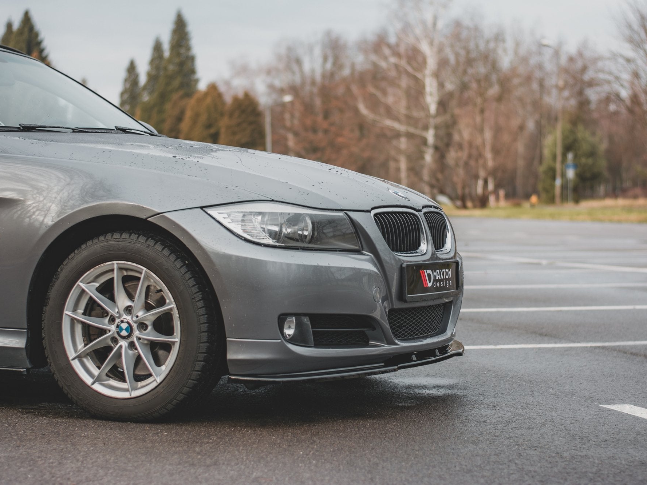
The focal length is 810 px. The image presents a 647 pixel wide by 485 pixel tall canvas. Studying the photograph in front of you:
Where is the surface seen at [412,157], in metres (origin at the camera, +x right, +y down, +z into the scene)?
(4.46, -4.26, 40.36)

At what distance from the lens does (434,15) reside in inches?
1494

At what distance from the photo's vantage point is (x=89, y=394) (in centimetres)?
356

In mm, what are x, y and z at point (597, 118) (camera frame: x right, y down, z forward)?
(18315, -8281, 53823)

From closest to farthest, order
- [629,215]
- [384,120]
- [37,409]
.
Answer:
[37,409], [629,215], [384,120]

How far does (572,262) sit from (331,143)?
49836mm

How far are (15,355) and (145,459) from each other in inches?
38.1

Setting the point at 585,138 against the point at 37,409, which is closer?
the point at 37,409

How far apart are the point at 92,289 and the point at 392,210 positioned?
1.40 m

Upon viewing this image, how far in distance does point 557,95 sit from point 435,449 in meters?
61.8

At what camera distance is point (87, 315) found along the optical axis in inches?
142

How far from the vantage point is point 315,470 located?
2929 mm

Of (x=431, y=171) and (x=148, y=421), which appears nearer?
(x=148, y=421)

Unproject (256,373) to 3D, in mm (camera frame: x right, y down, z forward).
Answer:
(-283, 552, 3404)

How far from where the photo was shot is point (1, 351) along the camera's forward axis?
3.66 meters

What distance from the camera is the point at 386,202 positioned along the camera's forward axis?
3.81 metres

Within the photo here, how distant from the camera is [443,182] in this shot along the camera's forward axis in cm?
4027

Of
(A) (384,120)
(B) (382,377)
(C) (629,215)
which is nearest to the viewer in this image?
(B) (382,377)

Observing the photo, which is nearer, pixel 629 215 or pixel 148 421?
pixel 148 421

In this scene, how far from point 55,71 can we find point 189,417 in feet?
8.02

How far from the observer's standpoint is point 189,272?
3.41 meters

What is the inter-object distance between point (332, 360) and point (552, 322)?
3.77 m

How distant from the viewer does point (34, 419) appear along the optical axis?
11.8 ft
